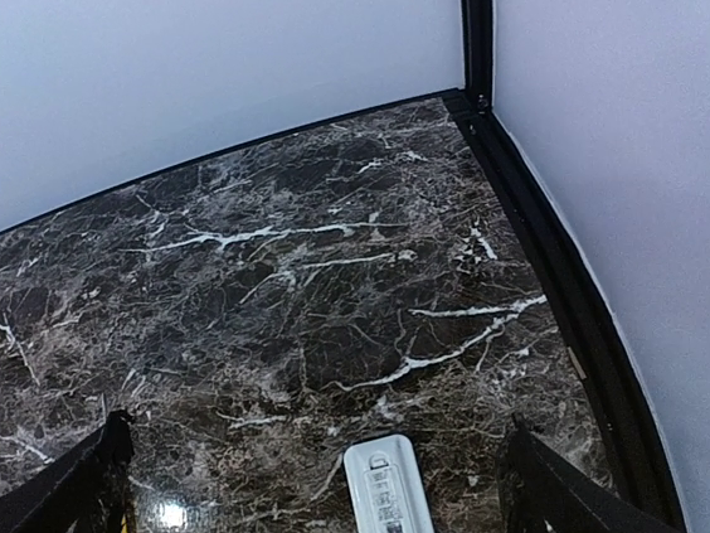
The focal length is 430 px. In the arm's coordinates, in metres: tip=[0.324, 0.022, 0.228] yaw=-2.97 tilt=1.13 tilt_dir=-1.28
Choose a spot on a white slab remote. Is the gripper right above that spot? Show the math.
White slab remote: pixel (383, 476)
Going straight down, the gripper lands at: (385, 500)
Offset right in the image ≈ 0.000 m
Offset up in the image ≈ 0.016 m
Image right, in the arm's axes = (cos(yaw), sin(yaw)) = (cos(-2.97), sin(-2.97)) = (-0.985, -0.171)
Image up, in the arm's axes = (-sin(yaw), cos(yaw)) = (0.171, -0.985)
Move = offset right · image right + offset up · image up = 0.000 · (-0.985, -0.171) + 0.016 · (0.171, -0.985) = (0.003, -0.016) m
Goal = tip + move = (0.324, 0.022) + (0.003, -0.016) = (0.327, 0.006) m
Length of the move = √(0.003² + (-0.016)²) = 0.016 m
Lined up (within 0.02 m)? 0.016 < 0.02, so yes
